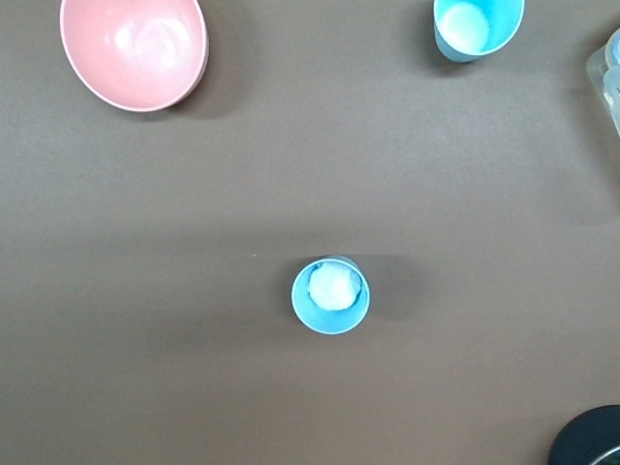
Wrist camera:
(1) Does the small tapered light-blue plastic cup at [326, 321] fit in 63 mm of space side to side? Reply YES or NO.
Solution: NO
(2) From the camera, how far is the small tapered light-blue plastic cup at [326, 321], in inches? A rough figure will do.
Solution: It's 22 in away.
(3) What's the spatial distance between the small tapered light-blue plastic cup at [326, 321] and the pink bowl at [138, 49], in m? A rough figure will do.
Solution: My estimate is 0.35 m.
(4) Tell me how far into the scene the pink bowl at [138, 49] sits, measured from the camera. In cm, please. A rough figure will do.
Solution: It's about 49 cm away.
